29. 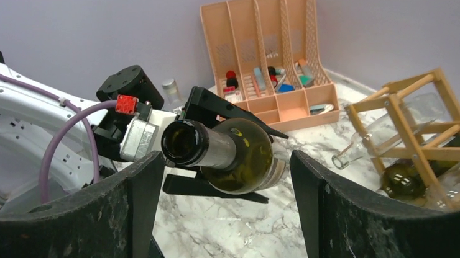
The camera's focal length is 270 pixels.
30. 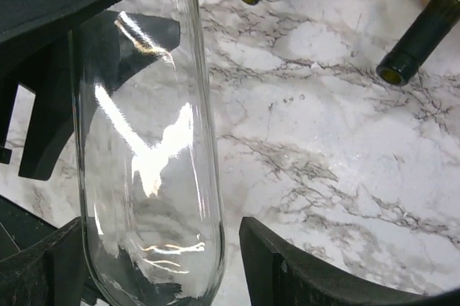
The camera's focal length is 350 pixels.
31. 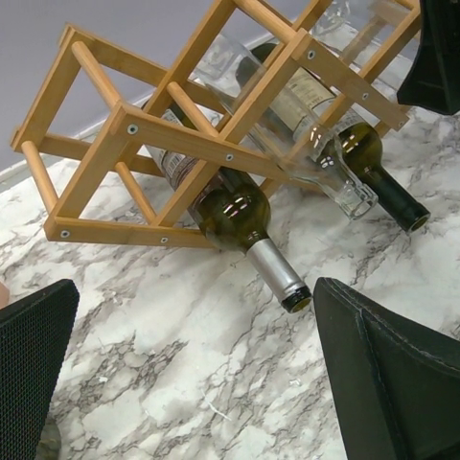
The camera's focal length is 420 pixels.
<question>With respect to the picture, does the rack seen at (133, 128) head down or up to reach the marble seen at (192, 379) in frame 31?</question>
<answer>Down</answer>
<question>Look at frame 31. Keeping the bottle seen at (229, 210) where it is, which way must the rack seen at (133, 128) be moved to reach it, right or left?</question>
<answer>Right</answer>
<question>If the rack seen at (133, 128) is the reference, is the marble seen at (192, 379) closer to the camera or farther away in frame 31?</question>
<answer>Farther</answer>
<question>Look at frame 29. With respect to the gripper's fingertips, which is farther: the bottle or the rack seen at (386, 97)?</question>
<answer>The rack</answer>
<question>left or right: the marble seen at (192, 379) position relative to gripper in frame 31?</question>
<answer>Left</answer>
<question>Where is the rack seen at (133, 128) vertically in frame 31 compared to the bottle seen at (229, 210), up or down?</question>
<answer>Up</answer>
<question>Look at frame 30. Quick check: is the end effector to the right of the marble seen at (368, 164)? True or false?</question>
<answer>False</answer>
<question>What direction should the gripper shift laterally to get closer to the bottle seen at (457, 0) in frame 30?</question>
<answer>Right</answer>
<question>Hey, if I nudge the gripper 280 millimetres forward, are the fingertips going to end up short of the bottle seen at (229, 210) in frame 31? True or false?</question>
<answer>False</answer>
